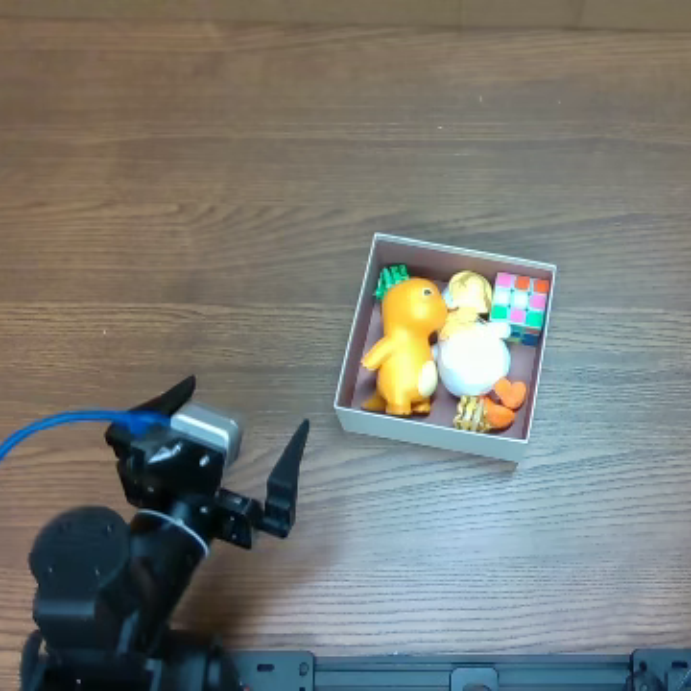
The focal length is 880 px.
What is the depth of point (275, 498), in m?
0.642
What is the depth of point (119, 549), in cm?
51.3
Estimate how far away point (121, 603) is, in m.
0.530
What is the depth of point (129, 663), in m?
0.547
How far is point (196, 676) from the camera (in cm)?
67.6
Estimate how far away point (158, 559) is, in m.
0.587
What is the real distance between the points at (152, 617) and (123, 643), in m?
0.048
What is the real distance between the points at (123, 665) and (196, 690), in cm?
13.6
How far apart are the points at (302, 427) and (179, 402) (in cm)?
10.2
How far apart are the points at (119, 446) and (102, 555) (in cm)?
14.9
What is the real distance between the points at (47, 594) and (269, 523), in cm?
19.1
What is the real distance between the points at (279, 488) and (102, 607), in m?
0.153
